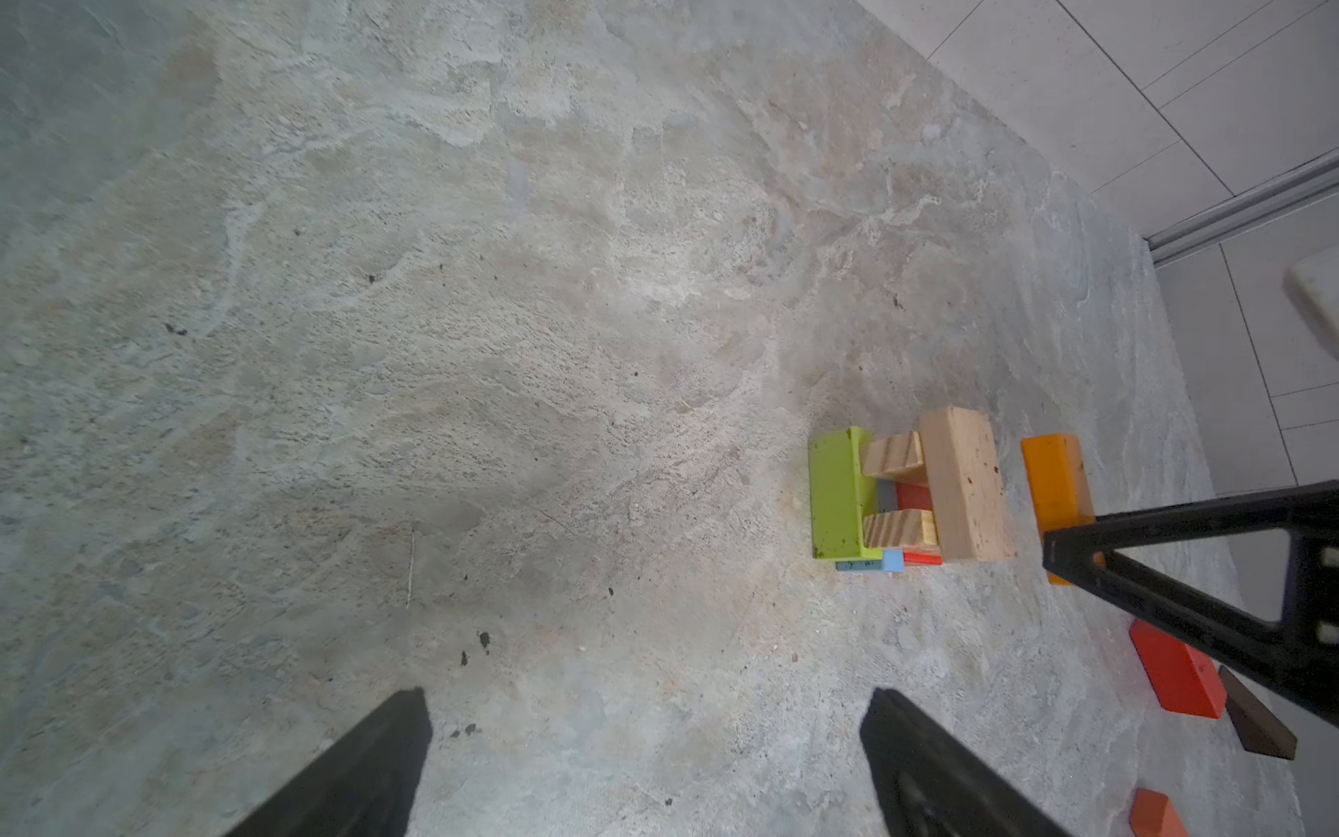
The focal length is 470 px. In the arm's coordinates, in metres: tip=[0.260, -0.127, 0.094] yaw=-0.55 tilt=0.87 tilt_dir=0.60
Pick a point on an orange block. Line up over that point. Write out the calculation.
Orange block: pixel (1054, 478)
Going straight down, the gripper lands at: (532, 667)
Offset right in the image: about 0.194 m
Offset up in the image: about 0.066 m
Image right, in the arm's axes = (cos(yaw), sin(yaw)) = (cos(-0.55), sin(-0.55)) = (0.853, -0.523)
Image up, in the arm's axes = (-sin(yaw), cos(yaw)) = (0.523, 0.853)
Move = offset right * image right + offset up * image up = 0.194 * (0.853, -0.523) + 0.066 * (0.523, 0.853) = (0.200, -0.045) m
Target = tip + move = (0.260, -0.127) + (0.200, -0.045) = (0.460, -0.172) m
Length of the move = sqrt(0.200^2 + (-0.045)^2) = 0.205 m
Lined up already (within 0.02 m)? 0.205 >= 0.02, so no
